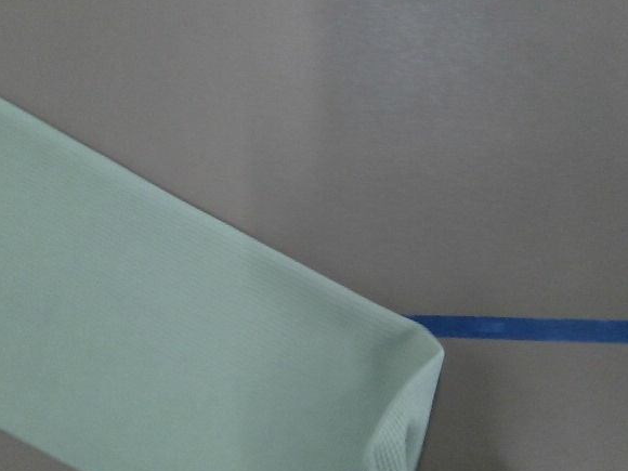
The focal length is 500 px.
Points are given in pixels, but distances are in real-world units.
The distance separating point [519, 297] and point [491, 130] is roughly 0.08 m.
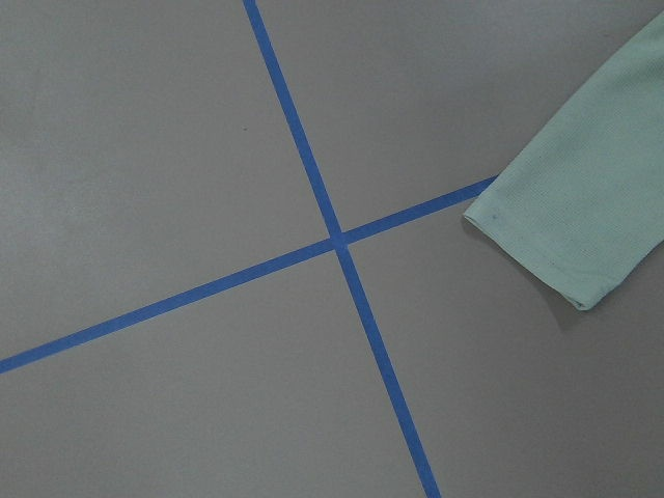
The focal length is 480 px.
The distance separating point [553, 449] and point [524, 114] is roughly 0.25 m.
